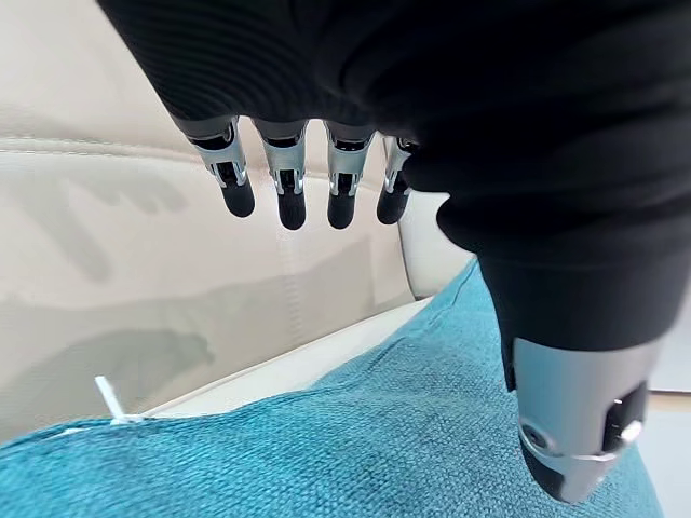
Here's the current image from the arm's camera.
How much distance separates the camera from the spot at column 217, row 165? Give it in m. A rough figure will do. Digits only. 0.13
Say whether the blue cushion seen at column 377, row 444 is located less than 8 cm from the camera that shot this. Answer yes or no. No
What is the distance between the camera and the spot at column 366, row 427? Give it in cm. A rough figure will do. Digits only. 11
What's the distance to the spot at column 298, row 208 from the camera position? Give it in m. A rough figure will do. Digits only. 0.18
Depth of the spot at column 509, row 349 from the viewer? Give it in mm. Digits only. 66
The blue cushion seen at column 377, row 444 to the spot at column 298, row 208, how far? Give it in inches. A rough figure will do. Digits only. 5
